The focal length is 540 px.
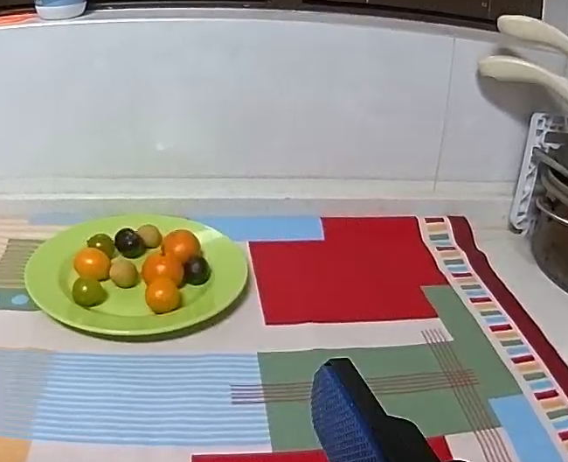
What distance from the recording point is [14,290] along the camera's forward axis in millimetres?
474

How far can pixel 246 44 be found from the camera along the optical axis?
0.554 metres

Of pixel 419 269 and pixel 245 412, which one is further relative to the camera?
pixel 419 269

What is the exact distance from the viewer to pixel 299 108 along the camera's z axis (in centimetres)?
59.9

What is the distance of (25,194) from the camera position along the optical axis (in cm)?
57.9

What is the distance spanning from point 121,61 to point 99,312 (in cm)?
27.1

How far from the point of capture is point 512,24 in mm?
532

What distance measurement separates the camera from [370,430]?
0.096 meters

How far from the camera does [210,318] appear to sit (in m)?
0.478

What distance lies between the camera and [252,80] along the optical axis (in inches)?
22.61

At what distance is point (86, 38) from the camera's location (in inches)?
20.35

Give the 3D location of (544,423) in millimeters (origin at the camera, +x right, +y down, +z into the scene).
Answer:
(223, 153, 387)

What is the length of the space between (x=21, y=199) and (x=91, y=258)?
0.518 feet

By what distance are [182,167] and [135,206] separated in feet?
0.232

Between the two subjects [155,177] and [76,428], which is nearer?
[76,428]

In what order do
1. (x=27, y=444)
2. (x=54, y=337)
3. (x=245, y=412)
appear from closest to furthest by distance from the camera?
(x=27, y=444) < (x=245, y=412) < (x=54, y=337)

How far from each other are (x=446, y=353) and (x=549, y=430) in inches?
4.77

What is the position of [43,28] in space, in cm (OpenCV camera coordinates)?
(-24.8, -21.9, 50.1)

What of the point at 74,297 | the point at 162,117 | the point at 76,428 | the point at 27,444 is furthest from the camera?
the point at 162,117

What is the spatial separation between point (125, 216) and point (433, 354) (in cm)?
36.6

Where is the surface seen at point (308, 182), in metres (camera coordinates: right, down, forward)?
(0.030, -0.057, 0.642)

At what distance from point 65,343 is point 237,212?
26.9 centimetres

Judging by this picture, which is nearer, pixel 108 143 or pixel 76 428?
pixel 76 428
